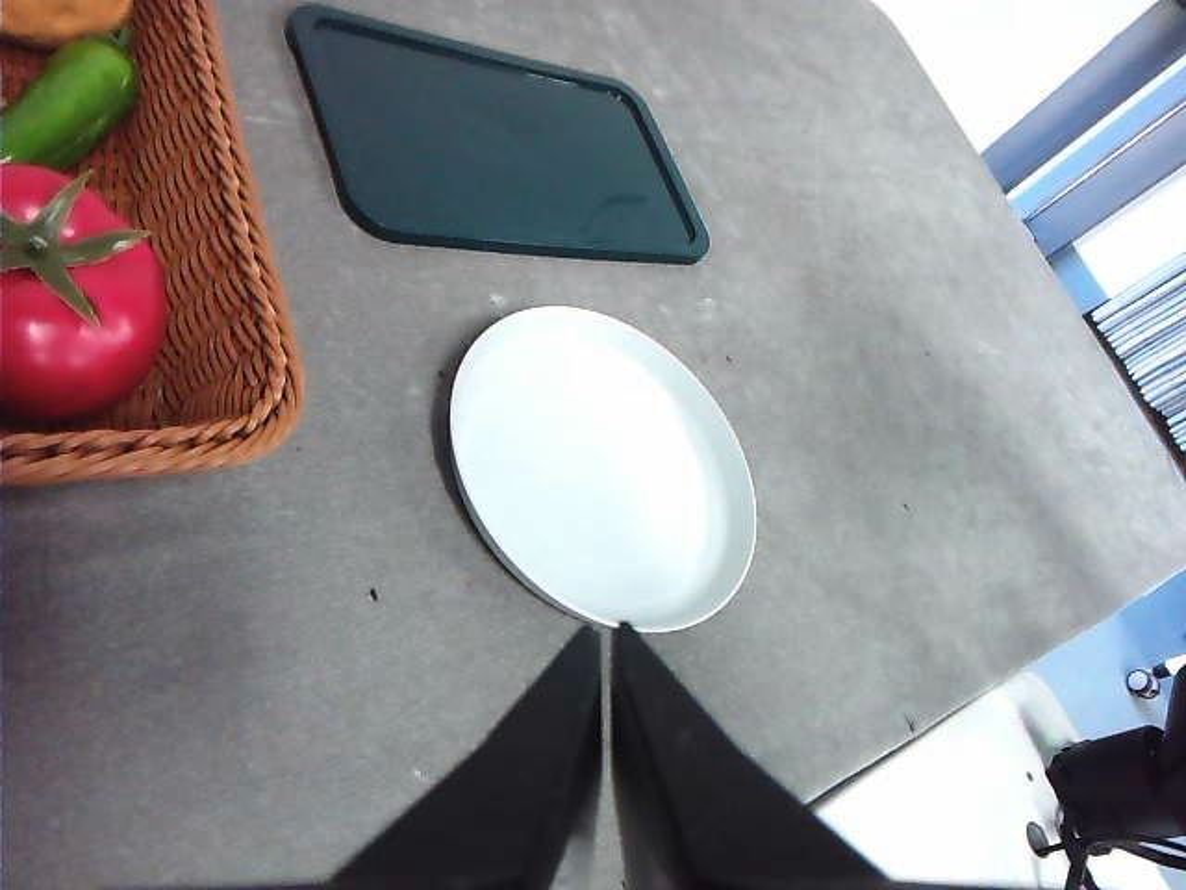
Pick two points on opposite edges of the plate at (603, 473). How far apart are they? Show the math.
Actual size: about 18.6 cm
Edges: (474, 345), (728, 599)
Apparent size = sqrt((728 - 474)^2 + (599 - 345)^2) = 359 px
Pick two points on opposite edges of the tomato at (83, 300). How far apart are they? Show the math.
Actual size: about 7.6 cm
Edges: (83, 175), (83, 414)
Apparent size = 414 - 175 = 239 px
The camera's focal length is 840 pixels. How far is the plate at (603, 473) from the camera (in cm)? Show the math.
Depth = focal length * actual size / apparent size = 840 * 18.6 / 359 = 43.5 cm
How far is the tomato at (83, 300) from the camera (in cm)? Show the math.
Depth = focal length * actual size / apparent size = 840 * 7.6 / 239 = 26.7 cm
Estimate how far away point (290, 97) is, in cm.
45.5
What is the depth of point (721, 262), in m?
0.62
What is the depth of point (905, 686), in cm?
50.4
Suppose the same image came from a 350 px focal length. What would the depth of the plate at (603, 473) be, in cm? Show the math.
Depth = focal length * actual size / apparent size = 350 * 18.6 / 359 = 18.1 cm
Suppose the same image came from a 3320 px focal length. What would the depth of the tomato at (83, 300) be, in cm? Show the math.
Depth = focal length * actual size / apparent size = 3320 * 7.6 / 239 = 105.6 cm
